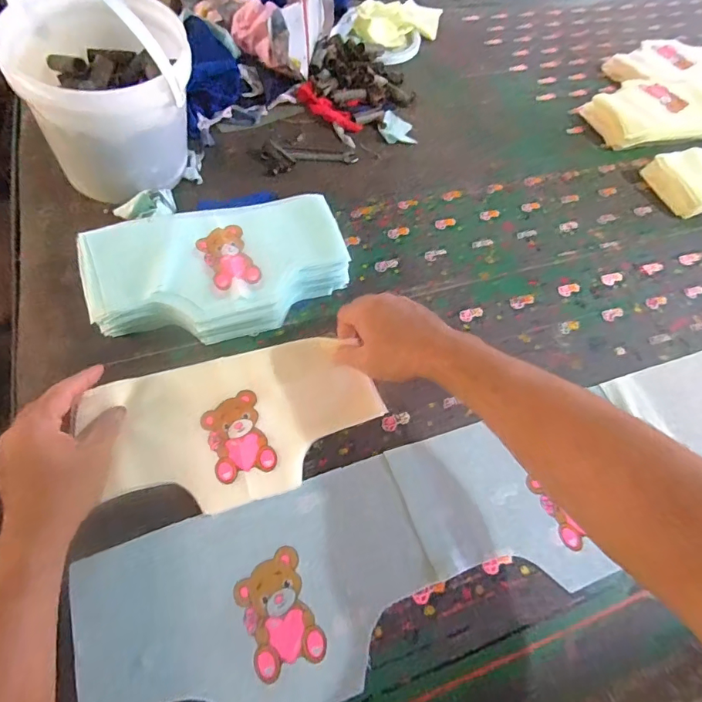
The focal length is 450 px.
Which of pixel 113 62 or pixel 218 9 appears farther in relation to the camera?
pixel 218 9

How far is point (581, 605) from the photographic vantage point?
459mm

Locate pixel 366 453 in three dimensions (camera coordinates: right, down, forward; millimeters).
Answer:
(13, 105, 493)

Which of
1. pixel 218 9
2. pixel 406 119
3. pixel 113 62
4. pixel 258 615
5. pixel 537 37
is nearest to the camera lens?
pixel 258 615

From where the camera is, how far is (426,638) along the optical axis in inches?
16.70

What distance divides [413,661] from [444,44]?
106.7 cm

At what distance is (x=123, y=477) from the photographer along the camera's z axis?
414mm

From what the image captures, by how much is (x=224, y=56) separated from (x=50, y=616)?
29.01 inches

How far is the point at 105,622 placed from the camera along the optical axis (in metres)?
0.380

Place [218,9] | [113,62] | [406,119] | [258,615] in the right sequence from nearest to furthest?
[258,615]
[113,62]
[218,9]
[406,119]

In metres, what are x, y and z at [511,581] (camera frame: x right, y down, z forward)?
(0.146, 0.210, 0.459)

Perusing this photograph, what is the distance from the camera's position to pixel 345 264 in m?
0.541

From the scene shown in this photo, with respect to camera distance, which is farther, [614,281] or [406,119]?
[406,119]

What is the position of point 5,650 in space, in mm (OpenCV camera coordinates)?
(-241, 206, 318)

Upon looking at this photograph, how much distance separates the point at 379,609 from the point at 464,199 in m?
0.557

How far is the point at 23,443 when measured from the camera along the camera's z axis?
361 mm

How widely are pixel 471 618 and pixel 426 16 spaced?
107.9 cm

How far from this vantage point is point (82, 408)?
0.423m

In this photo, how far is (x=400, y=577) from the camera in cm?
44.2

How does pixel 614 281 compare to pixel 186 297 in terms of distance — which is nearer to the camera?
pixel 186 297

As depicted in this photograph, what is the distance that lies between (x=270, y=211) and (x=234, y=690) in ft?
1.546

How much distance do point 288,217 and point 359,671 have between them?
18.06 inches

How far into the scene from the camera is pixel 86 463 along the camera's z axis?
401mm
